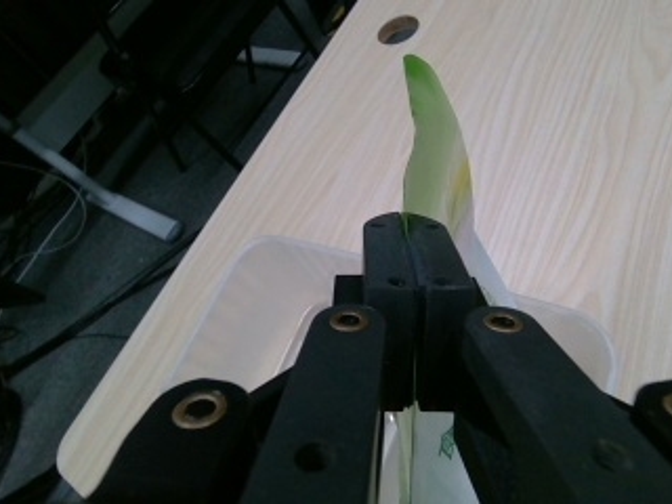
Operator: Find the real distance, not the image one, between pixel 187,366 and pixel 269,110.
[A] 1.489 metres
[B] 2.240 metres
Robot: A
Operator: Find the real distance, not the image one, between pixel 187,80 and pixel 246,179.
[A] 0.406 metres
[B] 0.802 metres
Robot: B
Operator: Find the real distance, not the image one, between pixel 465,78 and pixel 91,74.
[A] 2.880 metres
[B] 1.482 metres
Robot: B
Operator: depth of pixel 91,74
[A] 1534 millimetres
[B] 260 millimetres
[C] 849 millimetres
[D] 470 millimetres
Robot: A
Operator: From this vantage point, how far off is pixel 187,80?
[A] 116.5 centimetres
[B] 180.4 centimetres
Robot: A
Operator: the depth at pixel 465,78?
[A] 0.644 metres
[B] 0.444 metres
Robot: B
